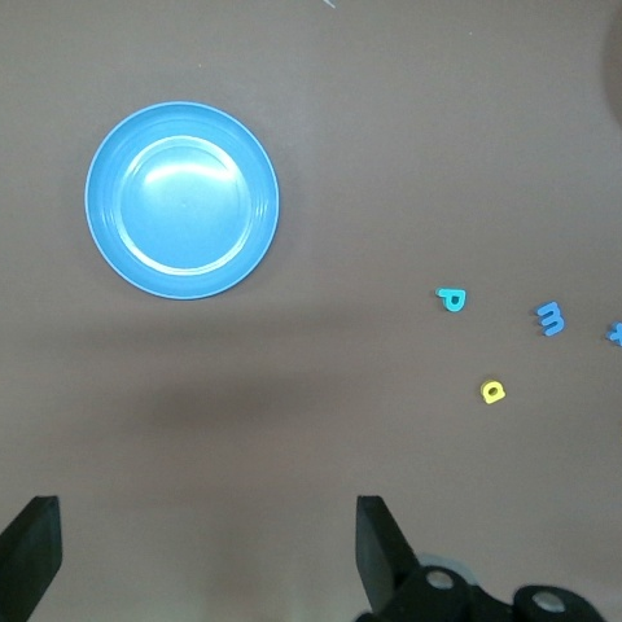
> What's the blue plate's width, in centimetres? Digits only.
19.7
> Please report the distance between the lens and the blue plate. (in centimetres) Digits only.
53.0
